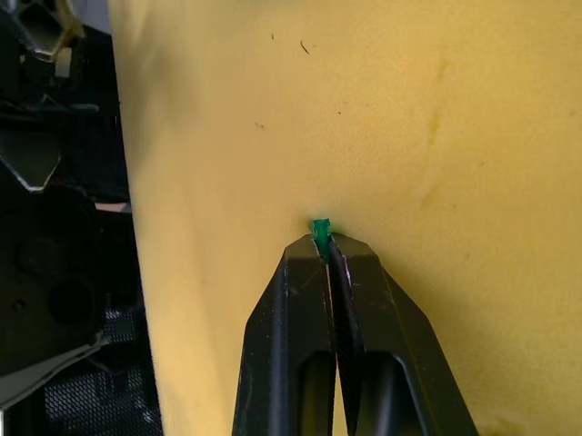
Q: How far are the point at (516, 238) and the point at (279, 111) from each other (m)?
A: 0.075 m.
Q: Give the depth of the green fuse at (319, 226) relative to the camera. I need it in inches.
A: 3.9 in.
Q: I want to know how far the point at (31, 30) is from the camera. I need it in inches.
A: 5.1 in.
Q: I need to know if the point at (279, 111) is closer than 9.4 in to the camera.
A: Yes.
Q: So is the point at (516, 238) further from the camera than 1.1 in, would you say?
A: Yes.
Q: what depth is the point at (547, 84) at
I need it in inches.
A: 2.4 in.
